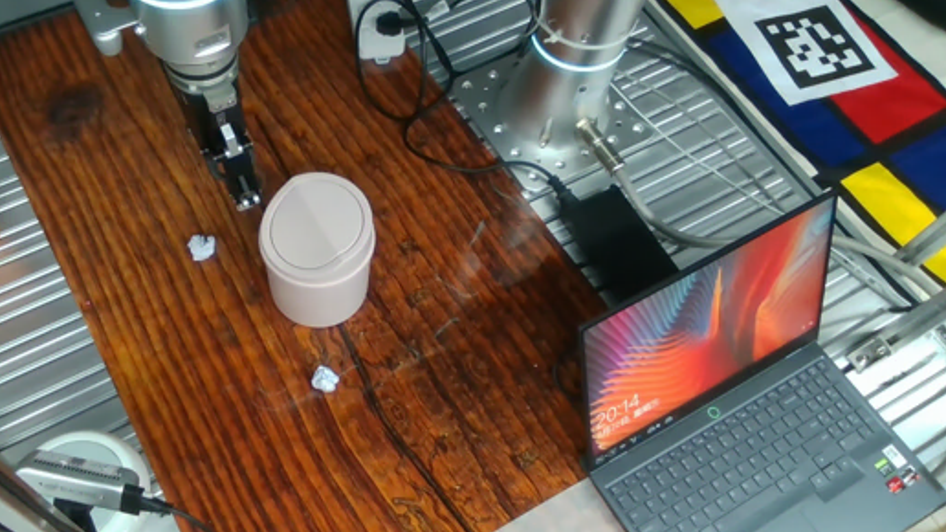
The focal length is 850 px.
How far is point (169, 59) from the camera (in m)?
0.740
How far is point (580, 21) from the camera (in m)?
1.012
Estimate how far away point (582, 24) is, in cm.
101.6
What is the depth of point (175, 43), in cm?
71.8
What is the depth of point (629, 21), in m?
1.025
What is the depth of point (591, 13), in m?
0.998
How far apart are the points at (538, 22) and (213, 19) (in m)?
0.521
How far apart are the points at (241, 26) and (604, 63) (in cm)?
53.7
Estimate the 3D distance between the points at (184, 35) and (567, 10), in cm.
51.0
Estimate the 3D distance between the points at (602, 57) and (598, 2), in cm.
9.9
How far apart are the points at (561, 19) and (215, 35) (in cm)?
49.0
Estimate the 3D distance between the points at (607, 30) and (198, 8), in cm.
54.5
